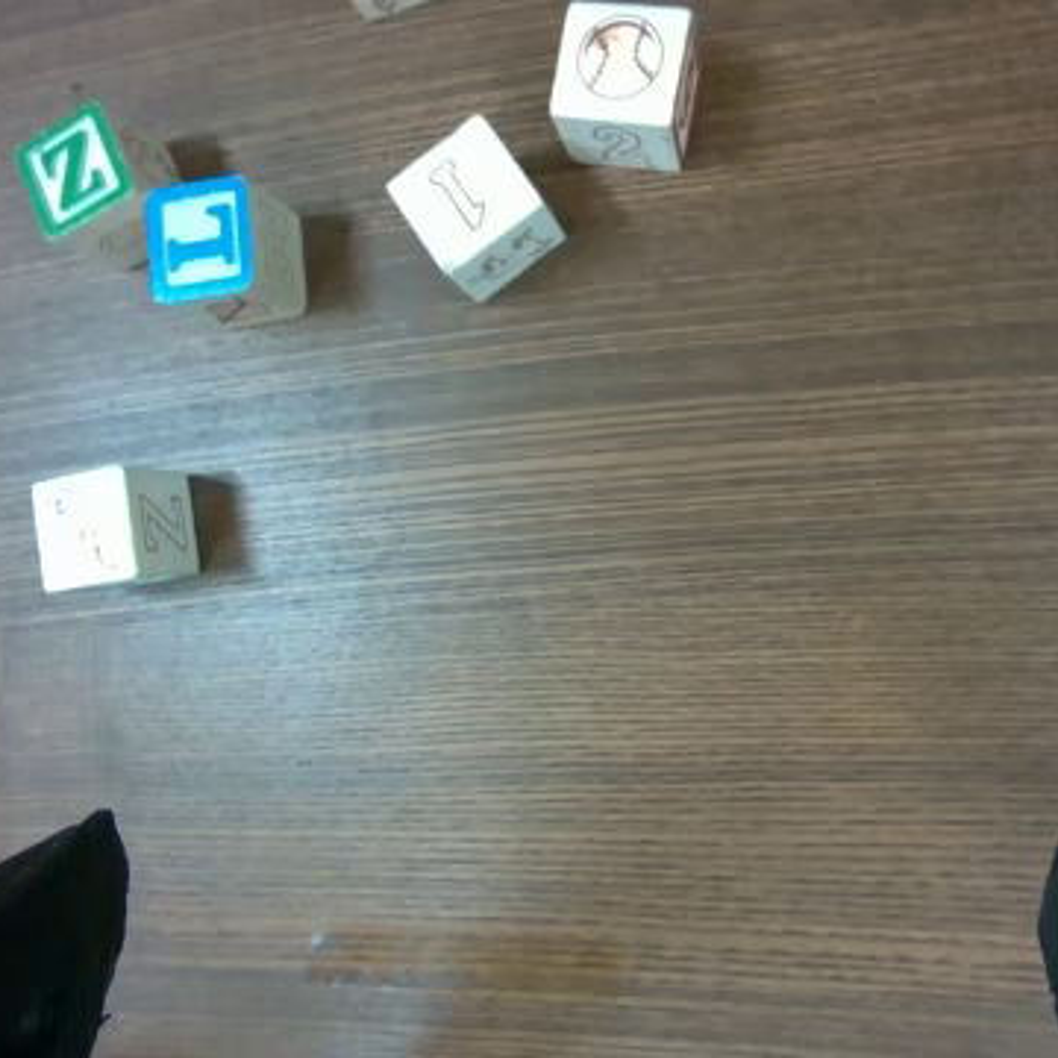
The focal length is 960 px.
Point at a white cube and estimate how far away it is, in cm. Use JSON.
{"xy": [465, 195], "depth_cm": 23.3}
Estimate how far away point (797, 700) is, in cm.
24.5
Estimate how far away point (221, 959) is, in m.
0.275
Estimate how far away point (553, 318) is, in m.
0.260
